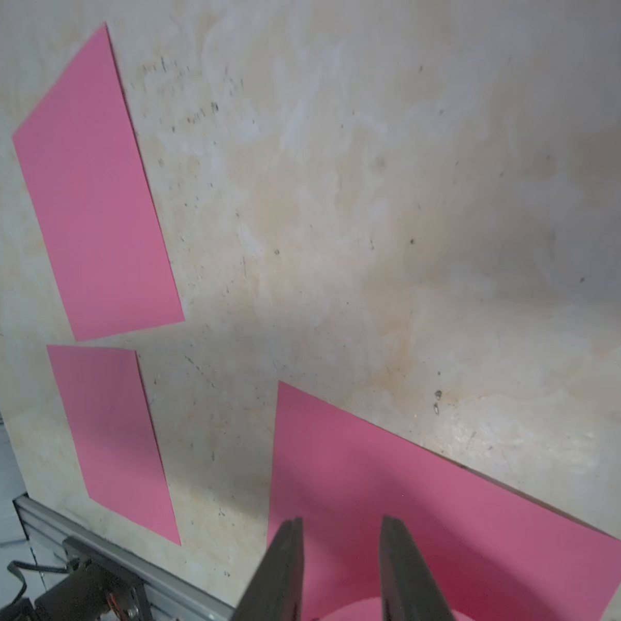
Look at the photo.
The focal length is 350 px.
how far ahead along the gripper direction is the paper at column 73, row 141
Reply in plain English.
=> The remaining forward travel before the fingers are even with the paper at column 73, row 141 is 9.9 inches.
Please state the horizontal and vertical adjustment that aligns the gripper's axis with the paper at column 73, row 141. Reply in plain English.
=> In gripper coordinates, pointing the fingers straight at the paper at column 73, row 141 calls for a shift of 8.8 inches left and 3.5 inches up.
